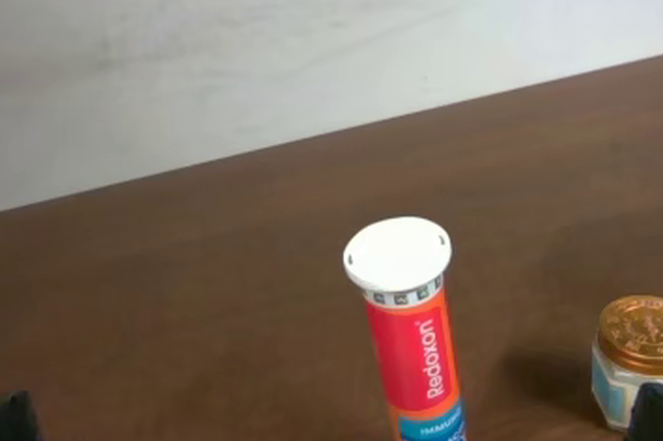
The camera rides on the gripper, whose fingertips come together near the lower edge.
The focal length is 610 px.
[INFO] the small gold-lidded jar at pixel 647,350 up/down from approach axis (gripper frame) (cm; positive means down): 8.5
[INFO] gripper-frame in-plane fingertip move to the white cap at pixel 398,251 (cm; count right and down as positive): [1.8, 2.1]
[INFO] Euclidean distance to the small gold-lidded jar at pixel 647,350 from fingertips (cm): 19.1
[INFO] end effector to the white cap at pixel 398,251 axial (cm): 8.7
